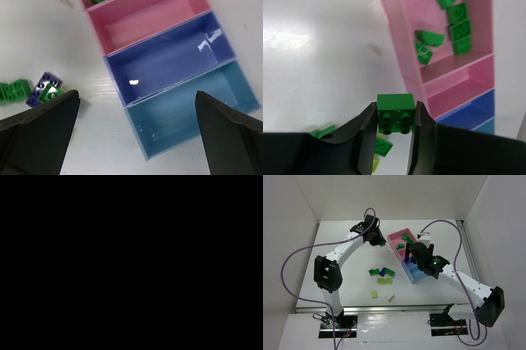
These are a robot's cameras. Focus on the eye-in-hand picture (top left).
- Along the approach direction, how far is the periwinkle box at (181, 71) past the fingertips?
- 138 millimetres.
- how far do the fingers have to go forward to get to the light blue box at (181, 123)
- 67 millimetres.
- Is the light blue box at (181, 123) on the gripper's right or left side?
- Right.
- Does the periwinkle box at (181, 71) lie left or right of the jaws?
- Right.
